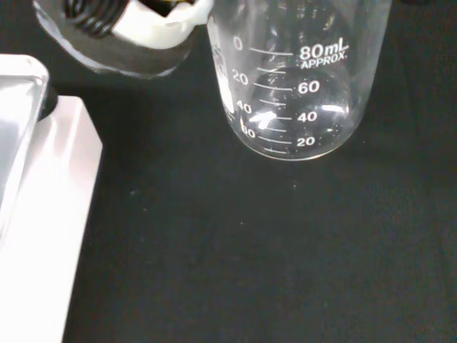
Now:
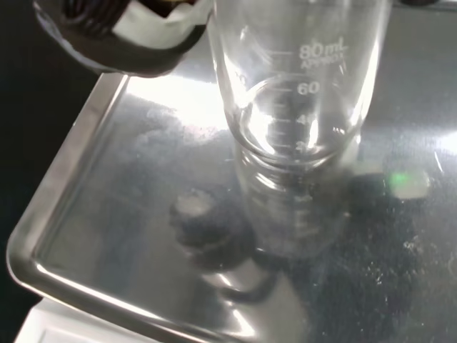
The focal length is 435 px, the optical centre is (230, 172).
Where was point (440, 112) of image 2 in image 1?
out of view
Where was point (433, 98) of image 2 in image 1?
out of view
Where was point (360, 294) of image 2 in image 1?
out of view
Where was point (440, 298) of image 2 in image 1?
out of view
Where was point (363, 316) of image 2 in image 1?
out of view
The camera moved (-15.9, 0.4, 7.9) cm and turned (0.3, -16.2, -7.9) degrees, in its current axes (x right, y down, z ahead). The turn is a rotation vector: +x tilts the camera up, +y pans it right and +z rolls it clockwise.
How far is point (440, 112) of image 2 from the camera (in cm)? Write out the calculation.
Match in image 1: out of view, so can't triangulate
Depth ~ 15.7 cm
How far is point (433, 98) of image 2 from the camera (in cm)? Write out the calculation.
Match in image 1: out of view, so can't triangulate
Depth ~ 16.1 cm
